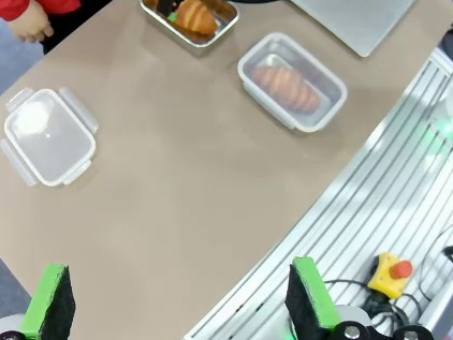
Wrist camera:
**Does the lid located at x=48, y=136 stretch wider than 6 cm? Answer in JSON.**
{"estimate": true}

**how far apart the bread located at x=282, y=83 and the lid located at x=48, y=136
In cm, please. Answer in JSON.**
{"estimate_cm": 46}

